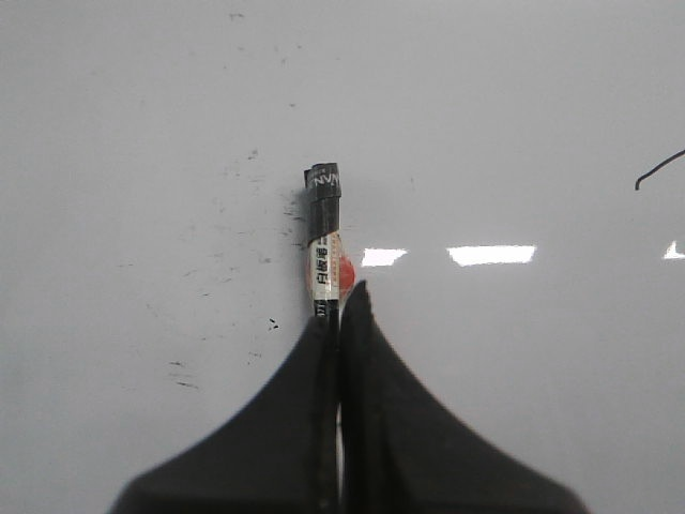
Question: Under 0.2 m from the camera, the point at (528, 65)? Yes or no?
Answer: No.

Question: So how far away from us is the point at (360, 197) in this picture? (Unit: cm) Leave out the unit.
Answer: 33.3

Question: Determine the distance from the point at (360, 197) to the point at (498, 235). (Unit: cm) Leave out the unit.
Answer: 9.1

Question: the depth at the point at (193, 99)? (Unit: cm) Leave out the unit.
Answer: 33.7

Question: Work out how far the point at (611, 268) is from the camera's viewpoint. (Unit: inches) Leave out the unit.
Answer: 13.1

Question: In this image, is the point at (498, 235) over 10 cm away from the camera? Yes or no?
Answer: Yes.

